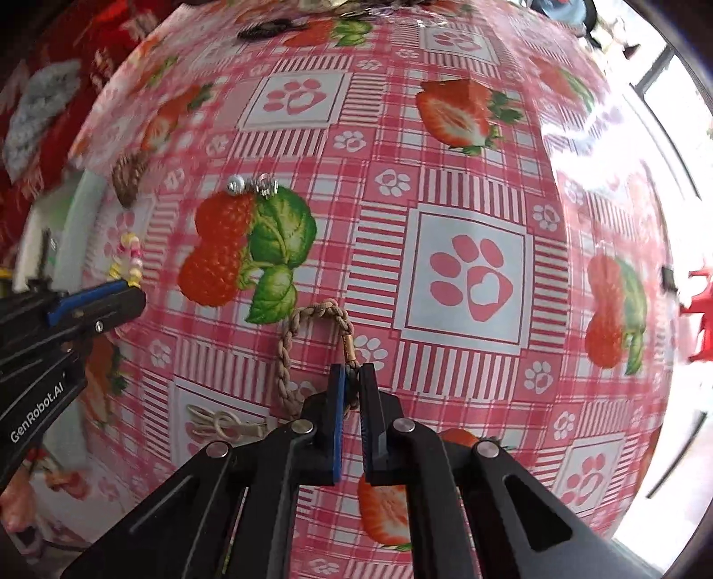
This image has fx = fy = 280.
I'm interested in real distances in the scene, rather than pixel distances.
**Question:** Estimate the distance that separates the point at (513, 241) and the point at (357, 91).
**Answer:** ~147mm

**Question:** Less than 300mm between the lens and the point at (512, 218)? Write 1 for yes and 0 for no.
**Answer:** 1

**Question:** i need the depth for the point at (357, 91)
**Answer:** ~153mm

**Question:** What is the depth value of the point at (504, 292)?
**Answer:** ~128mm

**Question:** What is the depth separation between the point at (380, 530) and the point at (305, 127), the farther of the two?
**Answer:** ~34mm

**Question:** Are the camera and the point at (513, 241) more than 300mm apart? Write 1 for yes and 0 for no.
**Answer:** 0

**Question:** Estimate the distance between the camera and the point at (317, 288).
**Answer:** ~138mm

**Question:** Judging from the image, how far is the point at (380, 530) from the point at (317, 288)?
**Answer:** ~145mm

